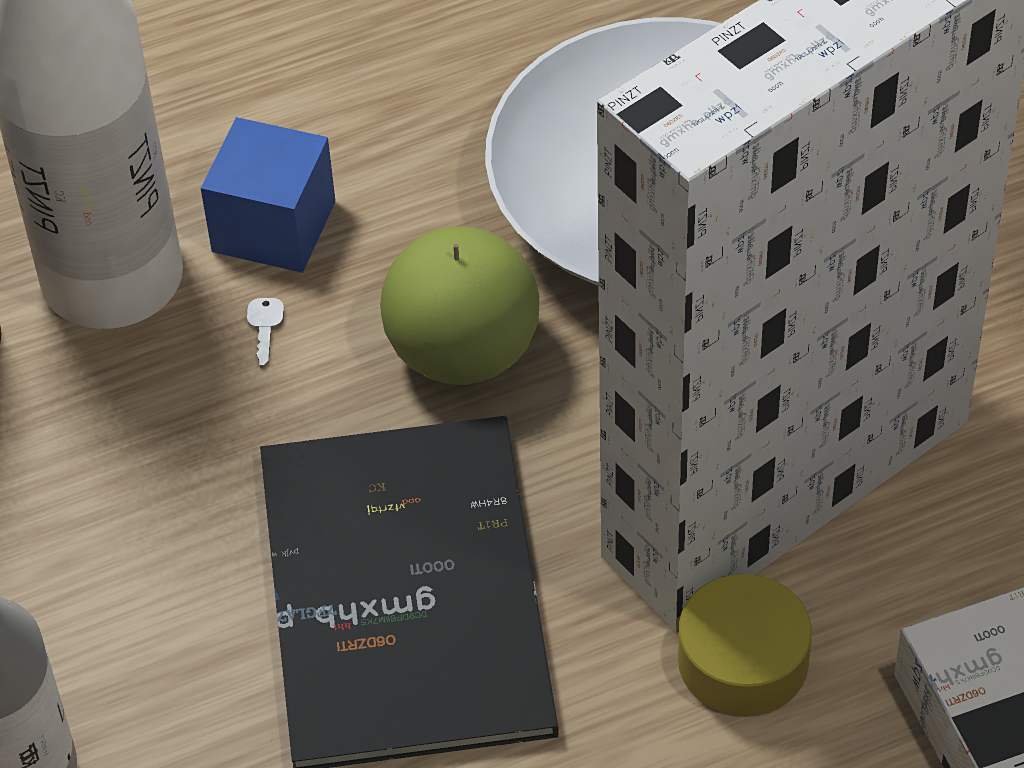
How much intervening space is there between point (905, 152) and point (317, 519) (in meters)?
0.365

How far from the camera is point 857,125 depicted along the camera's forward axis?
1.190m

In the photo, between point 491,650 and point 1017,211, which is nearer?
point 491,650

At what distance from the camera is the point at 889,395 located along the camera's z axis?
1.379 metres

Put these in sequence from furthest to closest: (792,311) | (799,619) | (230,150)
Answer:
1. (230,150)
2. (799,619)
3. (792,311)

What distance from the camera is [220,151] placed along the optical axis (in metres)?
1.518

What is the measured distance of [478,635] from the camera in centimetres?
138.2

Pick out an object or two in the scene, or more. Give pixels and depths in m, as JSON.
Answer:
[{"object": "cylinder", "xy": [744, 644], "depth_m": 1.354}, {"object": "cube", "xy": [268, 194], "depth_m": 1.499}]

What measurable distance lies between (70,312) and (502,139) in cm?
24.5

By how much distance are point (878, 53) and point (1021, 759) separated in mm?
337

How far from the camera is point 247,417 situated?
1478 mm

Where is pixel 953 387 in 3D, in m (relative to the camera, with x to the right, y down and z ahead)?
(0.216, 0.002, 1.422)

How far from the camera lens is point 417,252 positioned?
1450 mm

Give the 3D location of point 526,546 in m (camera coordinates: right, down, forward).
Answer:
(0.007, 0.079, 1.413)

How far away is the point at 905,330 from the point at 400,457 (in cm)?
26.6

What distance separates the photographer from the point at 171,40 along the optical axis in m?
1.640

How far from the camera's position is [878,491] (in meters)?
1.438
